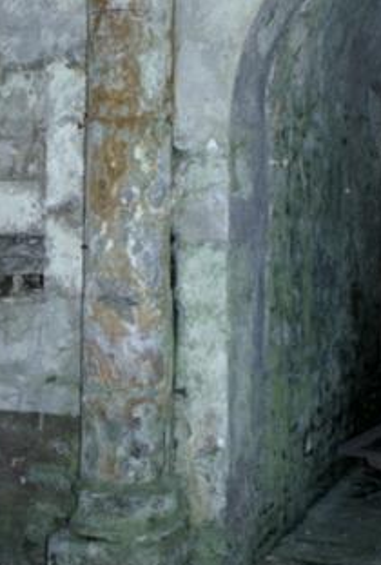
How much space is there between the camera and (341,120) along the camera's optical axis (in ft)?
21.1

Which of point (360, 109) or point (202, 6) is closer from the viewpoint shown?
point (202, 6)

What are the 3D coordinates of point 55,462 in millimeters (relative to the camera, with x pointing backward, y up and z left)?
(-4648, -813, 616)

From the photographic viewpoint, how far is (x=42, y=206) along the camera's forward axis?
182 inches

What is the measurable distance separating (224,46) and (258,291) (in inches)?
47.2

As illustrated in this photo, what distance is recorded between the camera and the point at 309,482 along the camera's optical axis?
5915 millimetres

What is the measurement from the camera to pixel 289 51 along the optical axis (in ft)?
16.5

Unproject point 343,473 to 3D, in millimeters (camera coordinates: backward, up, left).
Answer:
(-6670, -1219, -984)

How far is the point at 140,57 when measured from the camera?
4250 millimetres

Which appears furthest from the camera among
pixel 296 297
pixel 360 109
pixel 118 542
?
pixel 360 109

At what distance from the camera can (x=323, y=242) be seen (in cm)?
610

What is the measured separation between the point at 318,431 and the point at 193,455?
171 centimetres

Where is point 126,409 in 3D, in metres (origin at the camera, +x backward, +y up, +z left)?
(-4.36, -0.54, 0.28)

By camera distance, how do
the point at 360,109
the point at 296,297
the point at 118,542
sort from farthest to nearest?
the point at 360,109
the point at 296,297
the point at 118,542

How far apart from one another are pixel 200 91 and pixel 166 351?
115cm

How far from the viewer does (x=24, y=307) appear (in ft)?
15.3

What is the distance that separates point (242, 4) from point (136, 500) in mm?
2175

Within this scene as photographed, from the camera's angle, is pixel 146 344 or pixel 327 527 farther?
pixel 327 527

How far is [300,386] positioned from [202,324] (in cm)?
133

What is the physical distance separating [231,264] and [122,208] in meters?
0.55

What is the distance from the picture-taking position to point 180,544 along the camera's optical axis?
446cm

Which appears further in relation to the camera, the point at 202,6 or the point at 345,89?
the point at 345,89

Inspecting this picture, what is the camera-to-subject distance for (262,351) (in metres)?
4.93
